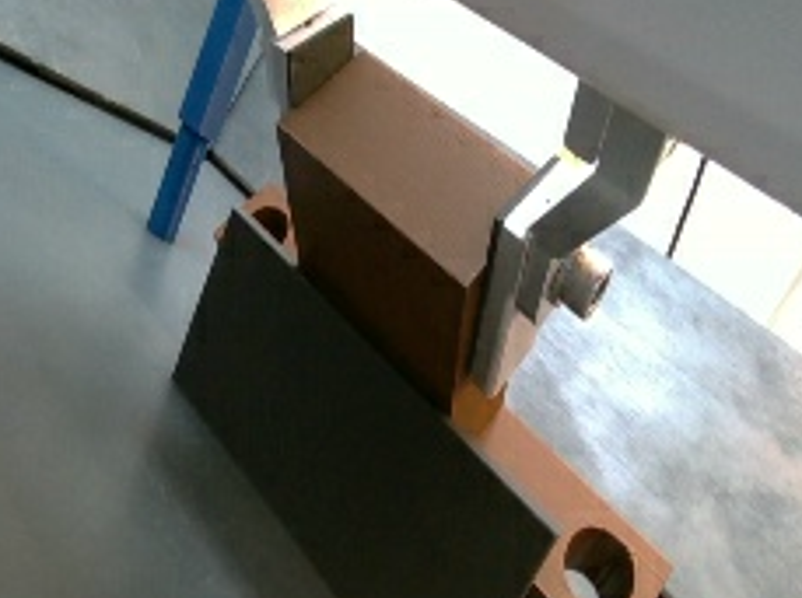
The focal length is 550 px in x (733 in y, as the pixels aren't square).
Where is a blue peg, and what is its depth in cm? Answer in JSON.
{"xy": [208, 99], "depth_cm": 25.9}
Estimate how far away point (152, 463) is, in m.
0.147
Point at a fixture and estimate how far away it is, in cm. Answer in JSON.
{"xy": [348, 501], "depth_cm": 14.9}
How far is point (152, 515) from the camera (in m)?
0.133
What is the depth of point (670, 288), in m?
0.419
